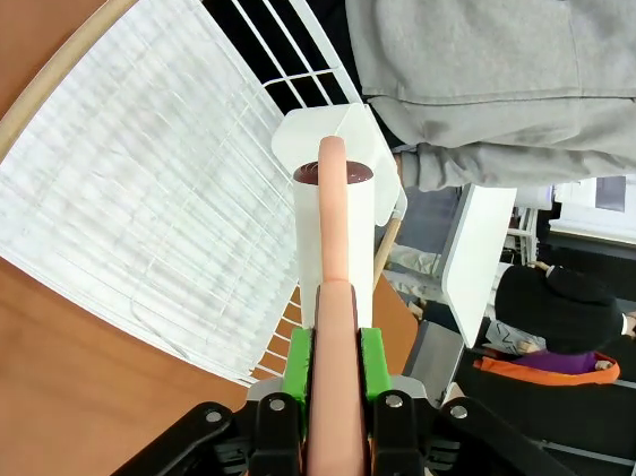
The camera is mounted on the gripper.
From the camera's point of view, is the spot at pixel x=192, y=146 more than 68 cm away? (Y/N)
N
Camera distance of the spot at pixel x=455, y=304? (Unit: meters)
1.147 m
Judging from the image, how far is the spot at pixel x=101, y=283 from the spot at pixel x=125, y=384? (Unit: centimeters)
11.7 cm
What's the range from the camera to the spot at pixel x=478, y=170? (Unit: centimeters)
60.1 cm
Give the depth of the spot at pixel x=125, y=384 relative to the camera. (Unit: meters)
0.388 m
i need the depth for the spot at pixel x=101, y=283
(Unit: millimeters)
361 mm
